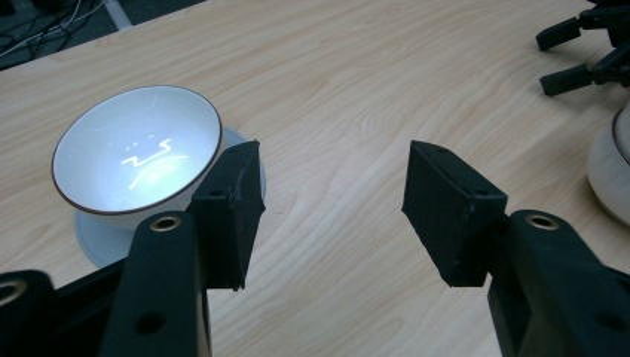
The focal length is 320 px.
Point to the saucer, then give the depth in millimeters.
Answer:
(104, 241), 250 millimeters

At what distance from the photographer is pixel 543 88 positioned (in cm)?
34.5

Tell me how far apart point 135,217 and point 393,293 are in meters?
0.181

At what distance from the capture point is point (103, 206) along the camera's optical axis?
0.663ft

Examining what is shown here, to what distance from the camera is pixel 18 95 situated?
34.9 centimetres

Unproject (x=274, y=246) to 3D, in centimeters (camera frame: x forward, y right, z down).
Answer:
(25.3, -3.1, 5.4)

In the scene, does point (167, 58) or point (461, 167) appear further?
point (167, 58)

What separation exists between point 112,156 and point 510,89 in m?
0.396

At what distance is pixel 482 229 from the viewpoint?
79 millimetres

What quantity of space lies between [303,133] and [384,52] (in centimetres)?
16.5

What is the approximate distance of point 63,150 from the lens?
218mm

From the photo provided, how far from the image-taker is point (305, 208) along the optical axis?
0.272 meters

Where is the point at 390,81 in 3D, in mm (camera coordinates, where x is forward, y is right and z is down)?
(366, 87, -110)

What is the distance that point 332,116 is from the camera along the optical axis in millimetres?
333

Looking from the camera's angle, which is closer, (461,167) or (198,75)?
(461,167)

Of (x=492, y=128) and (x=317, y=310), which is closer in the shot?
(x=317, y=310)

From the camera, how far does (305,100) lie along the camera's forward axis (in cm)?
34.7

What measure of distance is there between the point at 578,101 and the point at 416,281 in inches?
11.38
